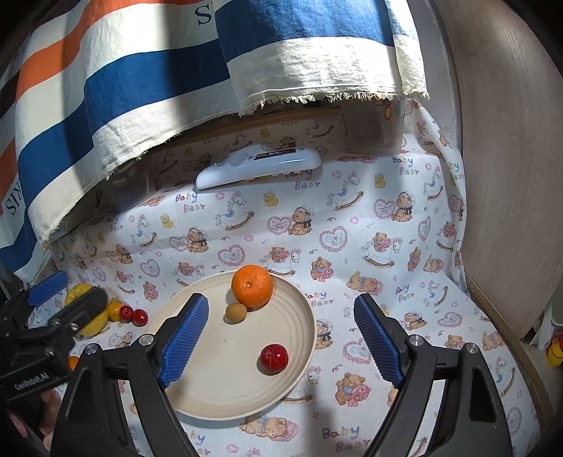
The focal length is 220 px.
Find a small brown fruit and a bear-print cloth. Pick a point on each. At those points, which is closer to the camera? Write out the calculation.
Small brown fruit: at (235, 312), depth ≈ 22.5 cm
Bear-print cloth: at (369, 225), depth ≈ 24.9 cm
Comparison: 22.5 < 24.9
Closer to the camera: small brown fruit
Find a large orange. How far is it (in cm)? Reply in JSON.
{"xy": [251, 285], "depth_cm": 23.6}
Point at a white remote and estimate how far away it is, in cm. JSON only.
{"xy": [258, 167], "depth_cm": 21.1}
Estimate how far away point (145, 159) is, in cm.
25.6
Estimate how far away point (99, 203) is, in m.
0.32
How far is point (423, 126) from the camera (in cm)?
22.2
